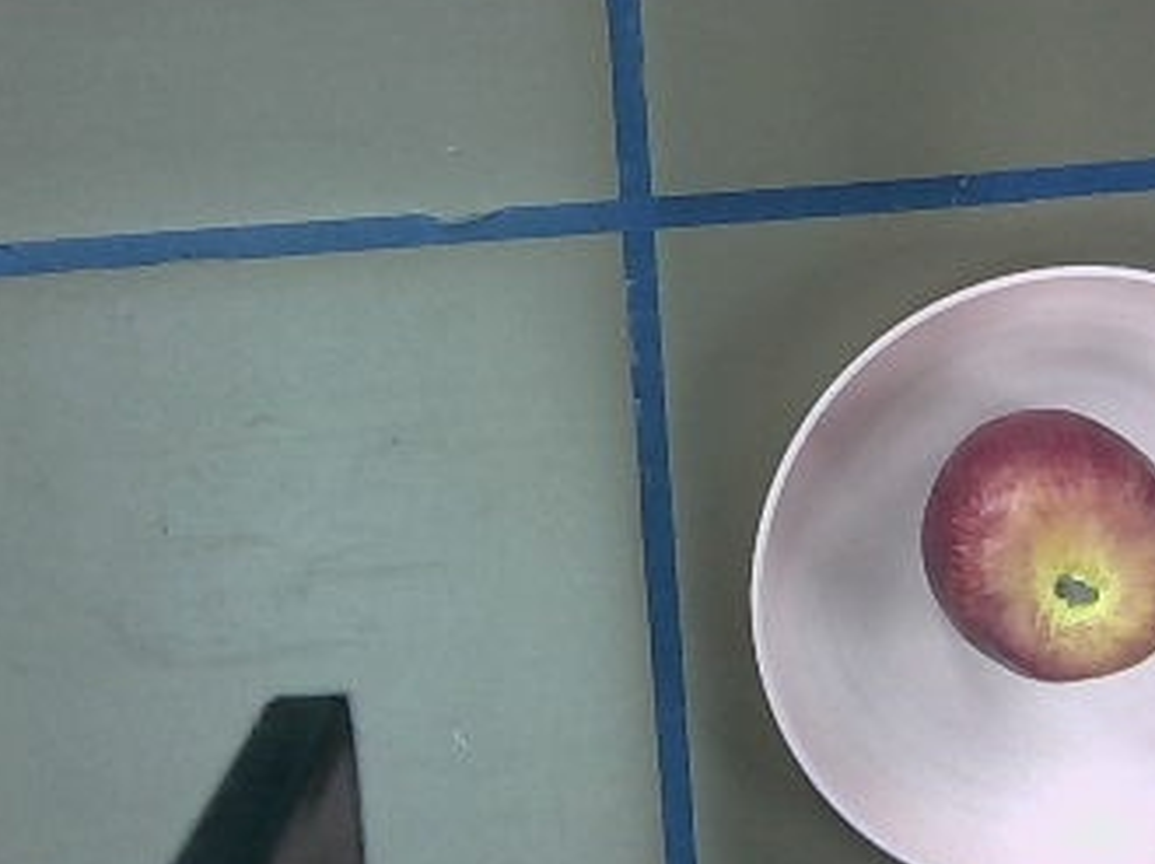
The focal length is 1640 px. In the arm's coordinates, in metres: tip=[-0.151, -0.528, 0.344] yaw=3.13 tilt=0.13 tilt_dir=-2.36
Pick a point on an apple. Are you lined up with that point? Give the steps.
Apple: at (1055, 536)
Going straight down, the gripper lands at: (692, 334)
Error right in the image ~ 0.094 m
Error up in the image ~ -0.048 m
Image right, in the arm's axes = (cos(yaw), sin(yaw)) = (cos(3.13), sin(3.13)) = (-1.000, 0.012)
Image up, in the arm's axes = (-sin(yaw), cos(yaw)) = (-0.012, -1.000)
Move = error right * image right + error up * image up = 0.094 * (-1.000, 0.012) + (-0.048) * (-0.012, -1.000) = (-0.093, 0.049) m
Goal = tip + move = (-0.151, -0.528) + (-0.093, 0.049) = (-0.244, -0.479) m
Distance to move = sqrt((-0.093)**2 + 0.049**2) = 0.105 m
Lined up (within 0.02 m)? 0.105 >= 0.02, so no
